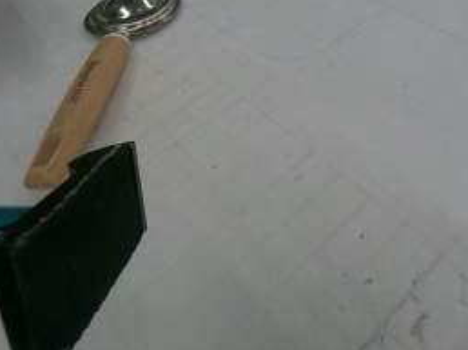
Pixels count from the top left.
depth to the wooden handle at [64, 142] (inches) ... 8
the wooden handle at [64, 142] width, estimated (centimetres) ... 2
